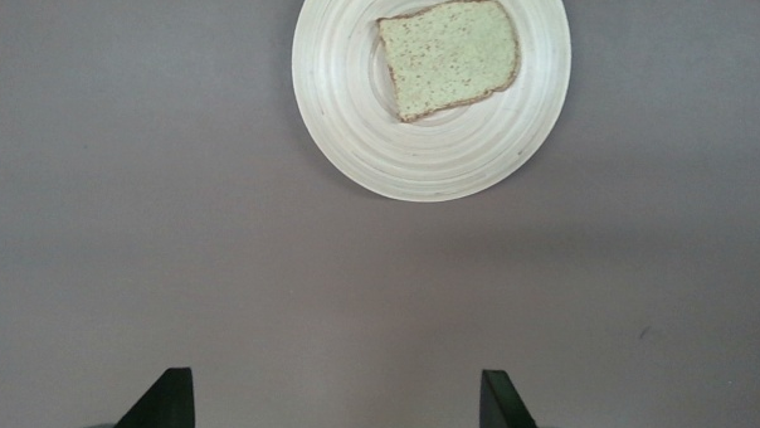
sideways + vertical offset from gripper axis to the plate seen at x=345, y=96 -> 16 mm left; 163 mm up.
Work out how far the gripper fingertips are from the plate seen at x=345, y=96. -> 445 mm.
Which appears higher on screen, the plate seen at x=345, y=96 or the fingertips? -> The plate seen at x=345, y=96.
